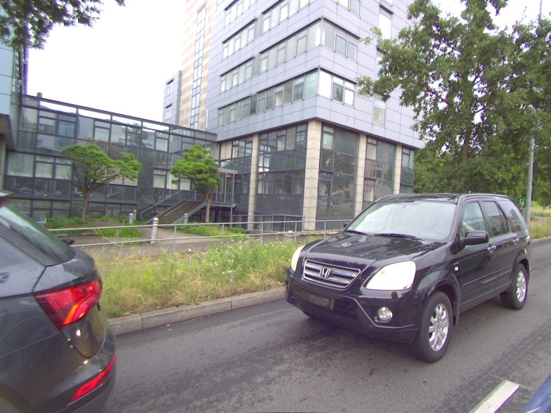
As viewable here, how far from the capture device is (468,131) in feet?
43.4

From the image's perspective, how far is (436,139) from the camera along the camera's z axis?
1493 centimetres

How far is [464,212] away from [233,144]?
30.5 meters

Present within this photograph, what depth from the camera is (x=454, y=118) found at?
468 inches

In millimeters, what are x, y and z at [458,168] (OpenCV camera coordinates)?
(6679, -1345, 12205)

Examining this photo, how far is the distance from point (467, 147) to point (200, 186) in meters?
19.0

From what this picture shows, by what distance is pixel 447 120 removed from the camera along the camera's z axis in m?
12.0

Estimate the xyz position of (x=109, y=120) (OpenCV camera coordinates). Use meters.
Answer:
(-14.12, -7.03, 29.64)

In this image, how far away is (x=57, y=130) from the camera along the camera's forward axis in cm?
2776

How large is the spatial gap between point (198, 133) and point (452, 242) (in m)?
33.1

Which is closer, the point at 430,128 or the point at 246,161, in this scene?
the point at 430,128

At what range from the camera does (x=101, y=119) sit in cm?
2933

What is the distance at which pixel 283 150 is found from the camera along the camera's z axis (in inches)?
1059

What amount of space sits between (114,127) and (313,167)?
1813 cm

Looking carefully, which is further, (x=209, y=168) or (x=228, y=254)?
(x=209, y=168)

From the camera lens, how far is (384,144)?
28794 mm

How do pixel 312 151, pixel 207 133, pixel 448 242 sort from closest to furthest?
pixel 448 242
pixel 312 151
pixel 207 133

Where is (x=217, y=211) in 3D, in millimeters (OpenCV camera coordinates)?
(-5800, 517, 34693)

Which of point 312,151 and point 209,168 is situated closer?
point 312,151

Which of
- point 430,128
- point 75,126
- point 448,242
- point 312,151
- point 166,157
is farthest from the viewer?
point 166,157

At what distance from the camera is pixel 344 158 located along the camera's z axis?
25828 mm

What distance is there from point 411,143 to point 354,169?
7161 millimetres

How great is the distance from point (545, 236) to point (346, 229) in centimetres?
1441
